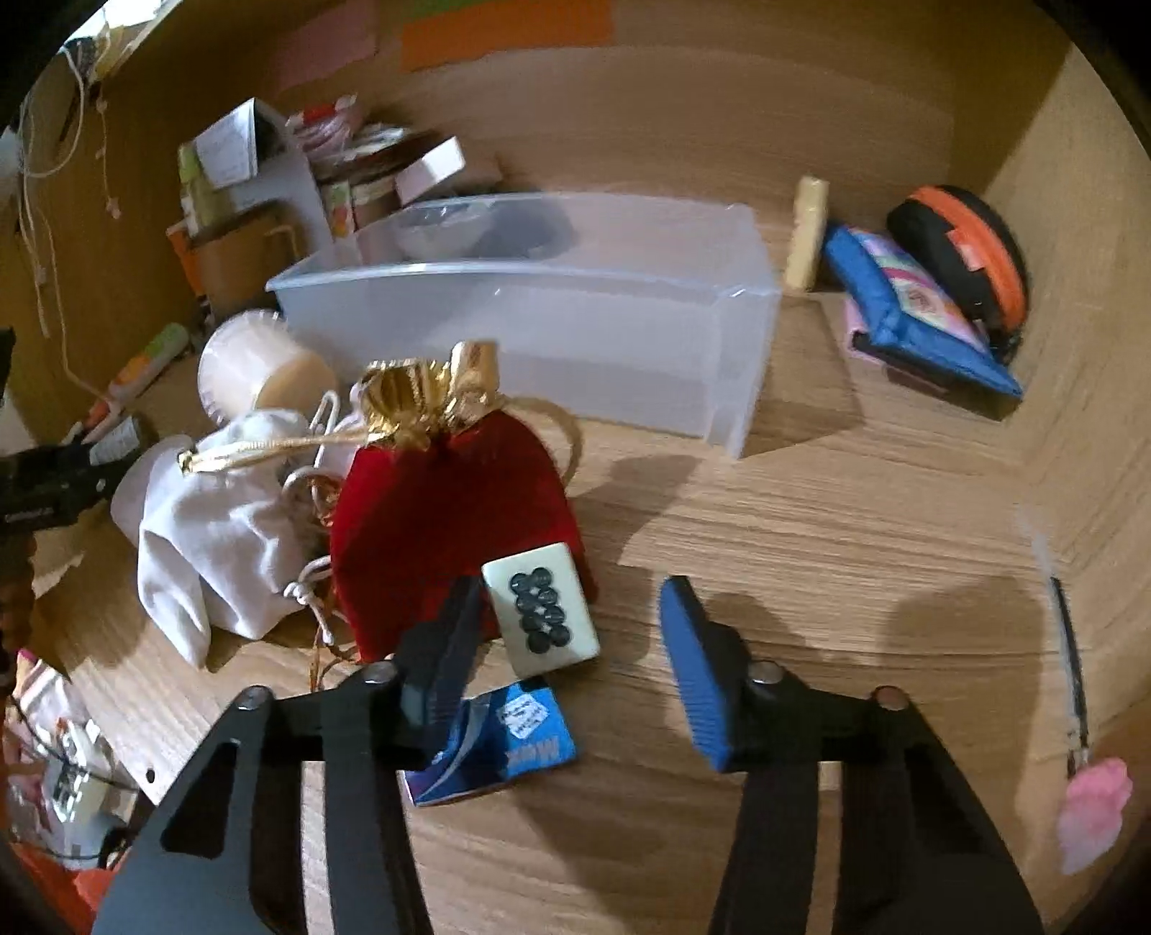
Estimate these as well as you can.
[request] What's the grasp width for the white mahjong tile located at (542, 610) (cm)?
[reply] 2.4
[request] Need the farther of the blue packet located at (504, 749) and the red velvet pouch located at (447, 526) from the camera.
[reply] red velvet pouch
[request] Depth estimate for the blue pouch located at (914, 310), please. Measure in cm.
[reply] 18.4
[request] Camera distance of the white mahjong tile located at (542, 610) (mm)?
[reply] 116
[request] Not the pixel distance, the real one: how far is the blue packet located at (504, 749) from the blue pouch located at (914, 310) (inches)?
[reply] 11.2
